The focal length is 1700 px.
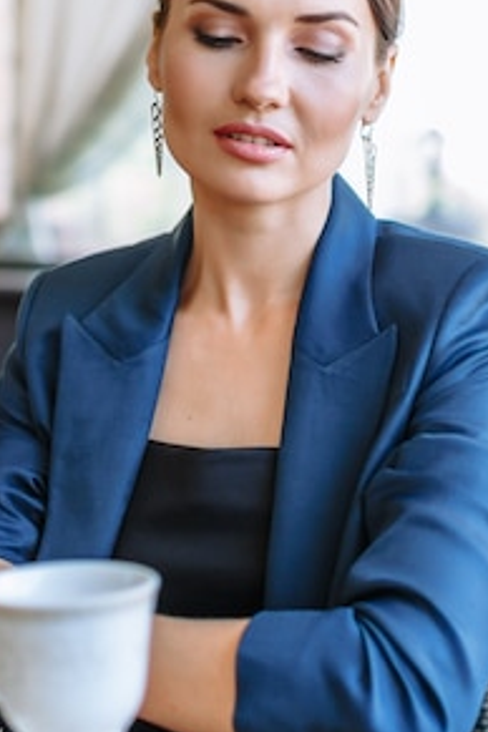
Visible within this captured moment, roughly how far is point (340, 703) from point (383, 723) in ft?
0.10

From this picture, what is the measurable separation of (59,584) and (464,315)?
0.62 m

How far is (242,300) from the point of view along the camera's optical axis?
1.58 m

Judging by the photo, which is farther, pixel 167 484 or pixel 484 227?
pixel 484 227

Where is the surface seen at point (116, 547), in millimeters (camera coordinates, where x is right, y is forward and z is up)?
(-113, 1509, -161)

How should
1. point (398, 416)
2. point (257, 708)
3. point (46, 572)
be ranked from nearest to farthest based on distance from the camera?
point (46, 572) < point (257, 708) < point (398, 416)

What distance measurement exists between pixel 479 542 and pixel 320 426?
22cm

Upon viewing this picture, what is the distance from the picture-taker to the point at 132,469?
1.51m

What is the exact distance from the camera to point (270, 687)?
1190mm

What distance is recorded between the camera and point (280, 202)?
1.49 m

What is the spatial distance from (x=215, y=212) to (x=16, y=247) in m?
7.08

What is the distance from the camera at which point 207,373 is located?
1554mm

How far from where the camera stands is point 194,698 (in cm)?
120

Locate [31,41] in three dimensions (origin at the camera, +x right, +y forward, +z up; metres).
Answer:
(-1.10, 8.73, 1.68)

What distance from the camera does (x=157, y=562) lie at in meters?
1.49

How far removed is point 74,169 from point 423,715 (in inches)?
301

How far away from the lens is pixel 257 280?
157 cm

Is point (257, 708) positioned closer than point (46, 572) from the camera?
No

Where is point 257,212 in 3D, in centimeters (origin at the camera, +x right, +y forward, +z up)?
(1, 151, 14)

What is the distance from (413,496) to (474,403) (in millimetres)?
128

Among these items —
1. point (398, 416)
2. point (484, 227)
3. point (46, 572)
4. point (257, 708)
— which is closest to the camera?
point (46, 572)

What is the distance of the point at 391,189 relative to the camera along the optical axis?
869 centimetres

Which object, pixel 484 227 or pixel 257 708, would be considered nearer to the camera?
pixel 257 708
